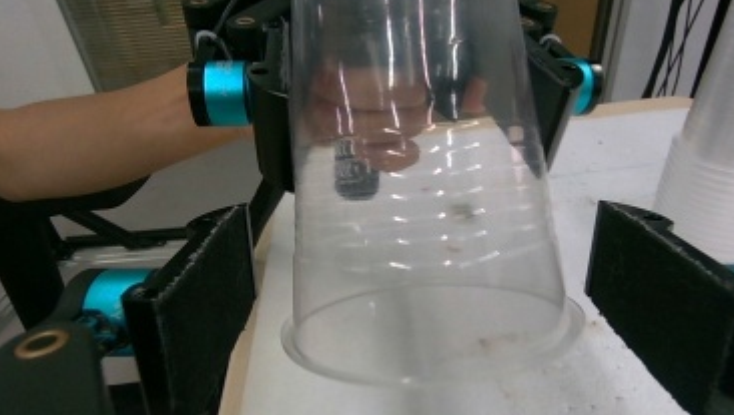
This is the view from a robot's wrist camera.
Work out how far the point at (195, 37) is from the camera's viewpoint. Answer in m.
~0.123 metres.
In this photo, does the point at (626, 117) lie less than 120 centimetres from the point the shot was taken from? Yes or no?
Yes.
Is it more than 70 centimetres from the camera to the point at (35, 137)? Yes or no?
No.
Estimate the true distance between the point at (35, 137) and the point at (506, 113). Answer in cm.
~35.9 centimetres.
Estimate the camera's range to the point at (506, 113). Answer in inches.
~3.5 inches.
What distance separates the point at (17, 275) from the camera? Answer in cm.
~46.8 centimetres.
